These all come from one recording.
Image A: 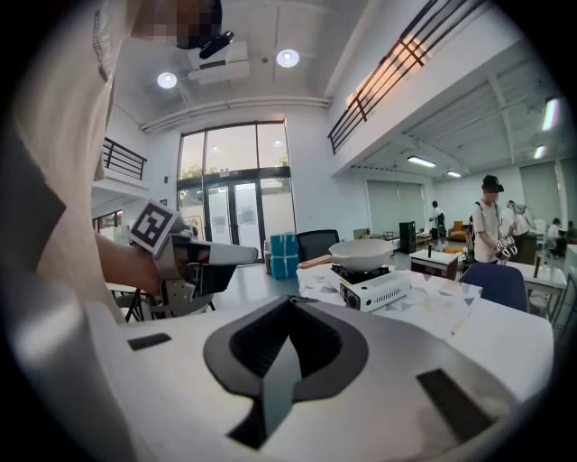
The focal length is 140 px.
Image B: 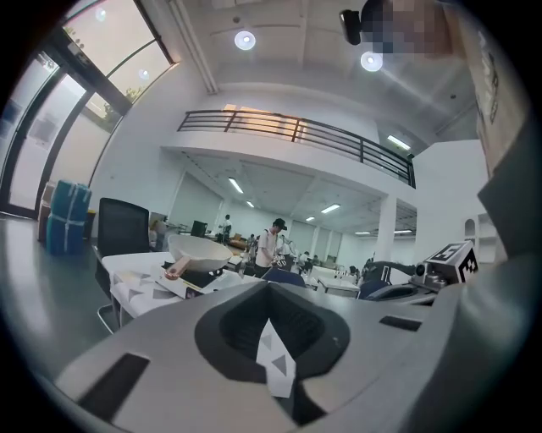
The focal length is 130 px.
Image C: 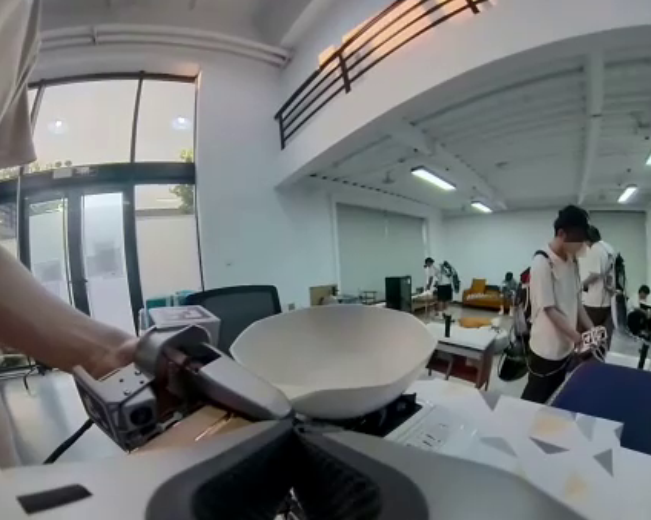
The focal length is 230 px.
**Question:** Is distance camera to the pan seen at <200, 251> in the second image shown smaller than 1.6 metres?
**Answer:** yes

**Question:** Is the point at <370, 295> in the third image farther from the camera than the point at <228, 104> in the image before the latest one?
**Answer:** yes

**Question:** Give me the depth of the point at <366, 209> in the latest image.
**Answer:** approx. 5.05 metres

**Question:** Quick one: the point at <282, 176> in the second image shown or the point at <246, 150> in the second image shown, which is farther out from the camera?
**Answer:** the point at <282, 176> in the second image shown

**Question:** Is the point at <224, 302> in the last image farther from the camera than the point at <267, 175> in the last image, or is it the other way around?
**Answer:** the point at <267, 175> in the last image

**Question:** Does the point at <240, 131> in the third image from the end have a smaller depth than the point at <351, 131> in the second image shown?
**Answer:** no

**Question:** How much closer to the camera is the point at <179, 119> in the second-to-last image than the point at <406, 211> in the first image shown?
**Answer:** 1.58 metres

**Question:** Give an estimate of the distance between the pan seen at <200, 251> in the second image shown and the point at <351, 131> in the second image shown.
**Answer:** approx. 3.83 metres

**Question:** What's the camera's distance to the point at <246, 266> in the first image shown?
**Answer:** approx. 3.82 metres

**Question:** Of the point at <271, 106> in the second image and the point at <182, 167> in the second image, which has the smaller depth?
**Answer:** the point at <271, 106> in the second image

